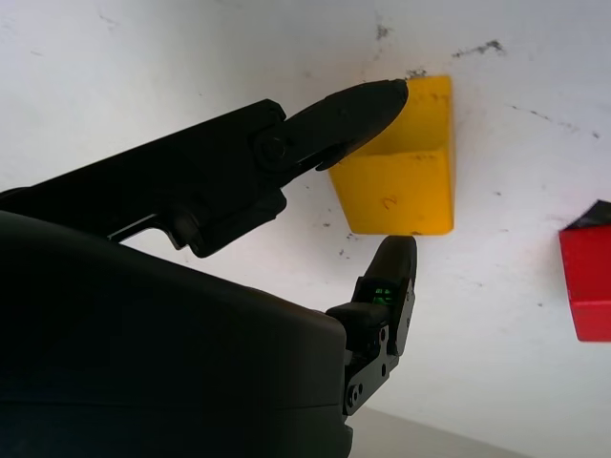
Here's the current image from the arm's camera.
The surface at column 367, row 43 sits 15 cm from the camera.
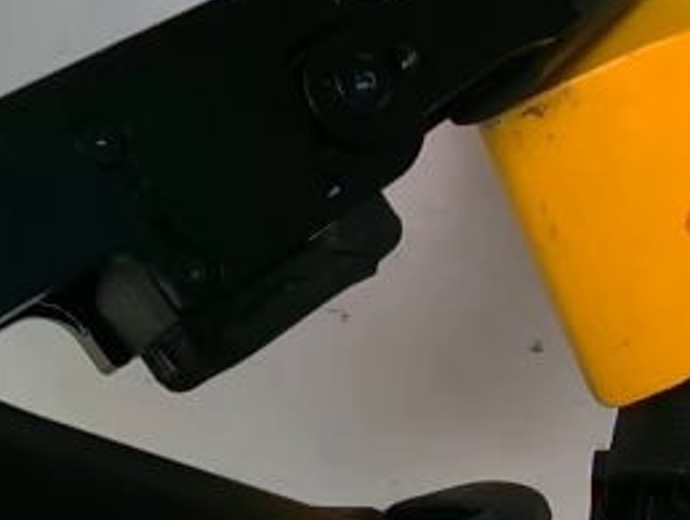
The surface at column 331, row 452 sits 26 cm from the camera.
